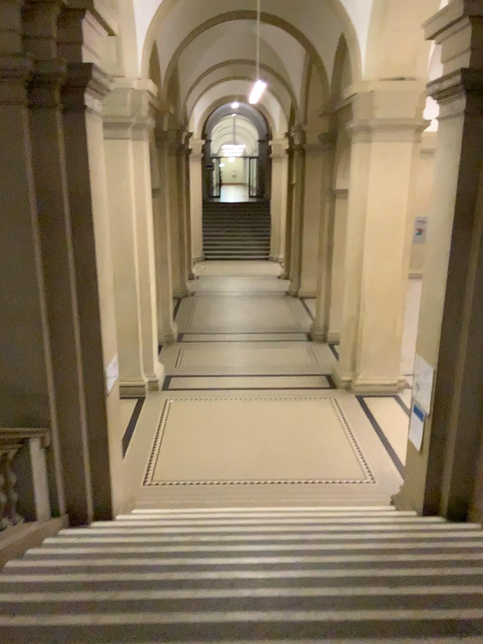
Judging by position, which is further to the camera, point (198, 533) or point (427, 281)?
point (427, 281)

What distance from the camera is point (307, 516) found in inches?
177

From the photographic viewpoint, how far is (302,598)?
2.50 m

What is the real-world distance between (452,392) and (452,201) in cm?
163

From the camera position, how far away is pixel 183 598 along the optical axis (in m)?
2.55

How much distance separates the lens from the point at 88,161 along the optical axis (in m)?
4.14

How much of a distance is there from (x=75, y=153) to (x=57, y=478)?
2618mm

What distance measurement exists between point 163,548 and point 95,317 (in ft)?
6.39

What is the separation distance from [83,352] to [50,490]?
3.78ft

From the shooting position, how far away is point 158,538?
3740mm

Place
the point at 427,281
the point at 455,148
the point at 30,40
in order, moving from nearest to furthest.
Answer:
the point at 30,40
the point at 455,148
the point at 427,281

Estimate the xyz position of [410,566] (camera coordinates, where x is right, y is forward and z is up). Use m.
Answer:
(0.97, 3.04, -1.44)

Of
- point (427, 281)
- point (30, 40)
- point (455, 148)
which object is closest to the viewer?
point (30, 40)

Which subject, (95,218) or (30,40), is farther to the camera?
(95,218)

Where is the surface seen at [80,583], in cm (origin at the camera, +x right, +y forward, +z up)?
(-83, 274, -139)

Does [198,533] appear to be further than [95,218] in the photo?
No

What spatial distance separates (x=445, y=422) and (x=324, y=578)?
94.2 inches

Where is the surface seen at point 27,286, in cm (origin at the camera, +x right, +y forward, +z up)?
(-164, 410, 22)

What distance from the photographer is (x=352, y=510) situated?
4.71 m

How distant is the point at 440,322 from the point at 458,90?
1.87m

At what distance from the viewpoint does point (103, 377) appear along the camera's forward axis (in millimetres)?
4656

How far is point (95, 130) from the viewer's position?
420 centimetres

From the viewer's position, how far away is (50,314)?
167 inches
